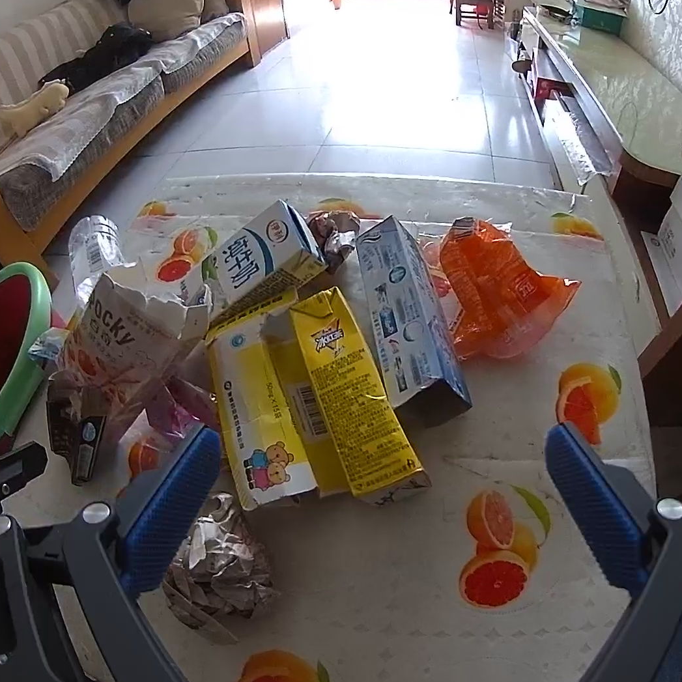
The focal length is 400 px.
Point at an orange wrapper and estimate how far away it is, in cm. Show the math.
Position in the image: (490, 296)
Edges: (440, 263), (543, 335)
Size in pixels = sqrt((543 - 440)^2 + (335 - 263)^2) = 126 px
True size: about 9.3 cm
Distance = focal length * true size / size in pixels = 400 * 9.3 / 126 = 29.5 cm
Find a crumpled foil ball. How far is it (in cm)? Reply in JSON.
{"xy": [221, 563], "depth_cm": 15.4}
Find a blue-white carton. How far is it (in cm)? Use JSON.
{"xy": [406, 315], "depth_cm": 25.0}
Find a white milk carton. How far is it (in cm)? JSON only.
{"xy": [263, 263], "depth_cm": 26.5}
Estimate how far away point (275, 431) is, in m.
0.21
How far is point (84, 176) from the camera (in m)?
1.01
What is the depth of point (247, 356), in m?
0.24
